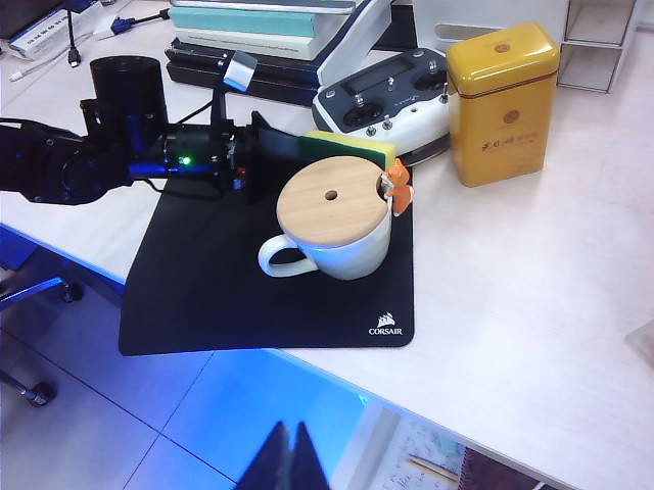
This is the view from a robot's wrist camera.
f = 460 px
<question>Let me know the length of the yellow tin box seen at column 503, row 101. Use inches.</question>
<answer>5.6 in</answer>
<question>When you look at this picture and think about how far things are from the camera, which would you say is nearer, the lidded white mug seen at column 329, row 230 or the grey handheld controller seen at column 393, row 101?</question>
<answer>the lidded white mug</answer>
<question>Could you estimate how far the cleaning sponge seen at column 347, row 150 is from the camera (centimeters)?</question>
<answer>45.9 cm</answer>
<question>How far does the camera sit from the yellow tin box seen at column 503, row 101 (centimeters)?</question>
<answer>40.5 cm</answer>
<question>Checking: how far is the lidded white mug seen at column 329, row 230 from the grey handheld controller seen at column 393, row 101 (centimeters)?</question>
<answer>20.0 cm</answer>
